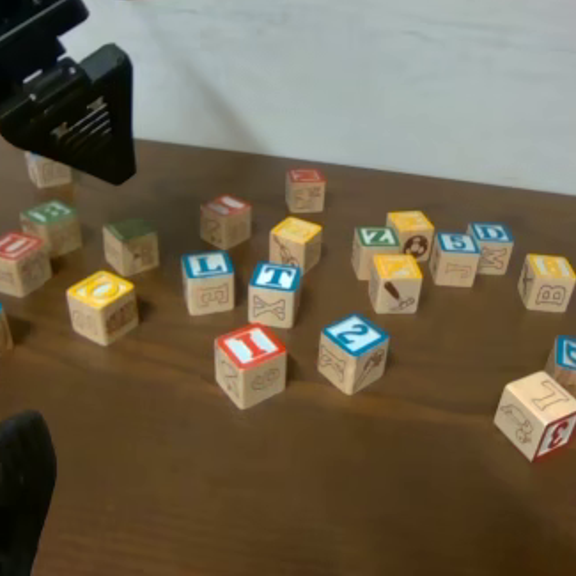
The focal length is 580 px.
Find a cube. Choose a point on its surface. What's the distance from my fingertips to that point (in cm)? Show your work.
Where the fingertips would meet: at (335, 466), depth ≈ 9.5 cm
Cube: at (541, 410), depth ≈ 29.8 cm
Forward = object depth − fingertip depth = 29.8 − 9.5 = 20.3 cm
Right of the fingertips ≈ 10.7 cm
Down from the fingertips ≈ 4.6 cm
Straight-line distance = √(forward² + right² + down²) = √(20.3² + 10.7² + 4.6²) = 23.4 cm
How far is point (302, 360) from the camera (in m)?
0.36
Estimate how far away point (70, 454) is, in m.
0.28
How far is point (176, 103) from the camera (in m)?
0.61
